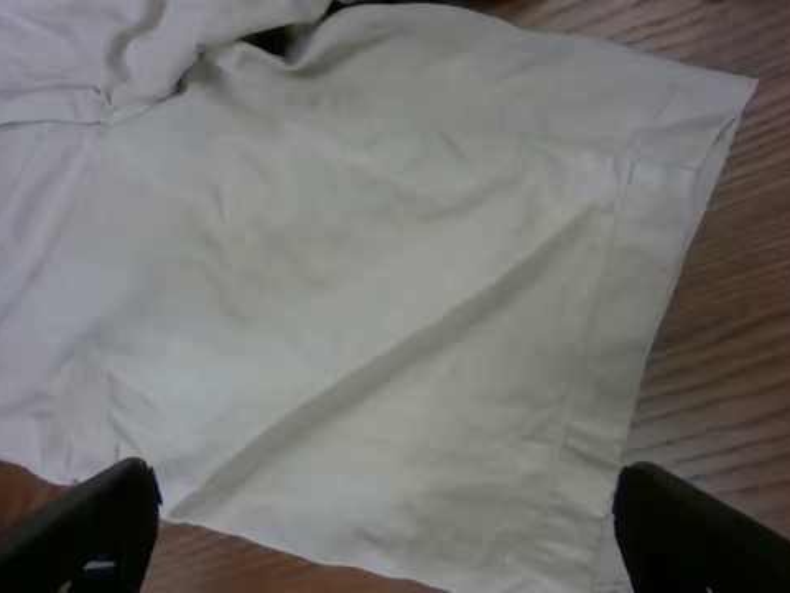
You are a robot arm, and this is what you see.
The approach-axis offset between the TCP and the cloth at [297, 282] is 20.1 cm.
With respect to the fingers, the cloth at [297, 282] is located on the left.
